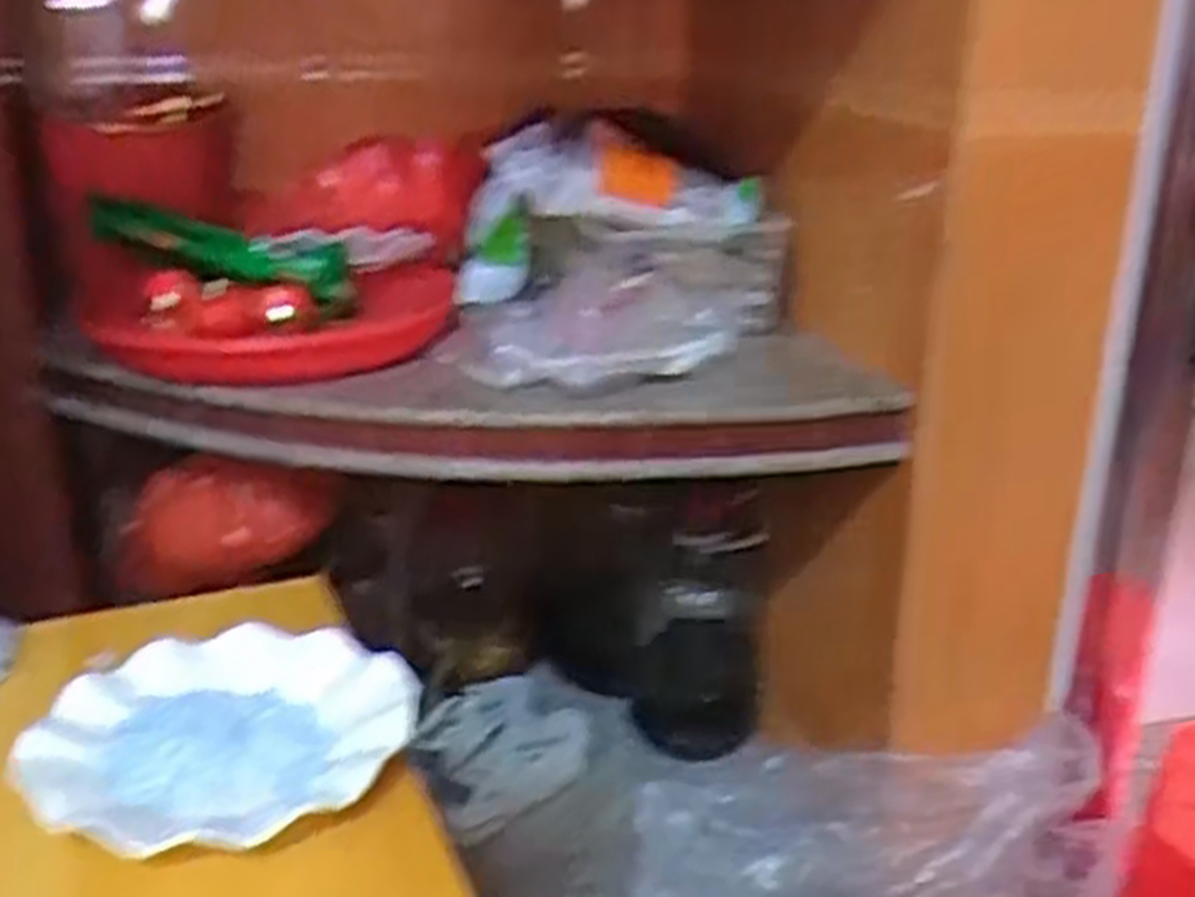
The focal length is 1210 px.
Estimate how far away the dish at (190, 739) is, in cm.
62.7
